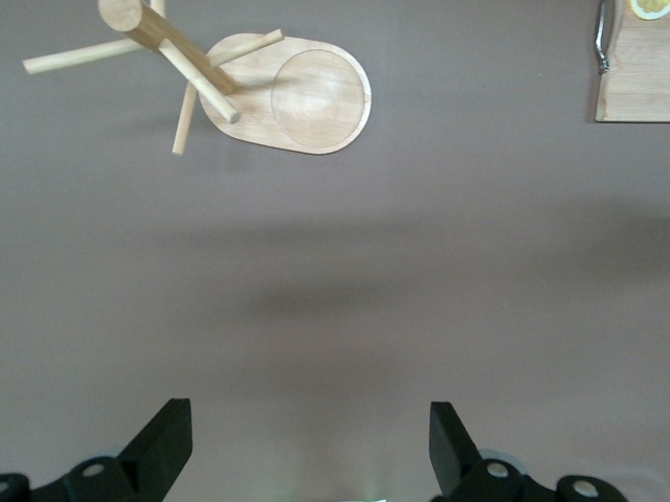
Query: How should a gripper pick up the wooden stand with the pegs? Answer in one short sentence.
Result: Grip it firmly around the thick central post rather than by the thin pegs, and keep it upright while lifting.
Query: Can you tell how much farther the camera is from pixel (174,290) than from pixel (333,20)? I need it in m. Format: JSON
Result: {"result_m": 0.076}
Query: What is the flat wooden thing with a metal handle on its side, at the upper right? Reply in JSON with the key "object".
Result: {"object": "wooden tray or board"}
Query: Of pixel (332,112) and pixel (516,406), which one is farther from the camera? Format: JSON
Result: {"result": "pixel (516,406)"}
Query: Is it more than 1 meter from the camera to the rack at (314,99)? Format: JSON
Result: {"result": false}
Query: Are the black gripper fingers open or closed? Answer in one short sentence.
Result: The gripper fingers are open, with a wide gap between them.
